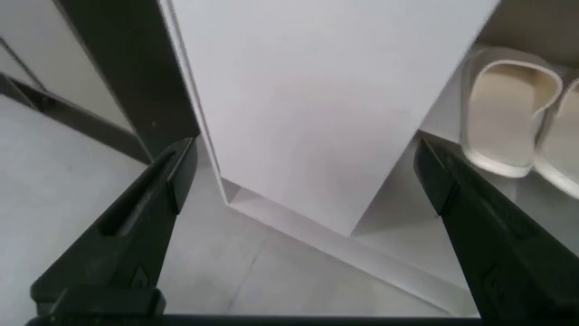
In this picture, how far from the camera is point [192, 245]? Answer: Somewhere near 0.688 m.
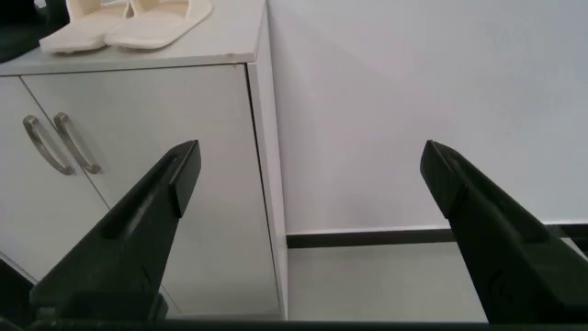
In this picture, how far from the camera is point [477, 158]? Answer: Somewhere near 0.878 m.
